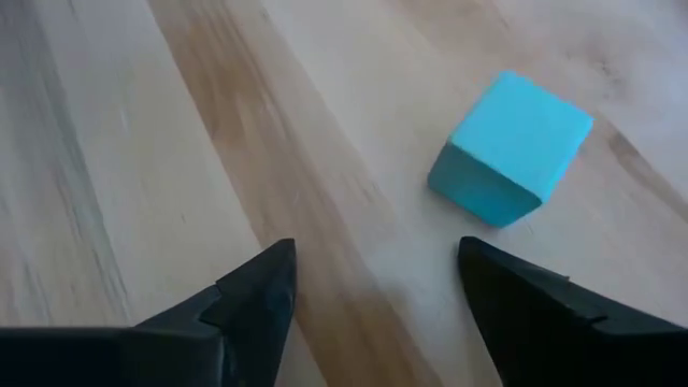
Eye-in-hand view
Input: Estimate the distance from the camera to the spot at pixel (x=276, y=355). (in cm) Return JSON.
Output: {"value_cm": 8.7}
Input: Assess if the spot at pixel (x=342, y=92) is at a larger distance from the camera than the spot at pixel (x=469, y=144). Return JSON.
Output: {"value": true}
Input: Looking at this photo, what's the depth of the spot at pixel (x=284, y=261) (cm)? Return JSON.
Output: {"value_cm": 9.1}
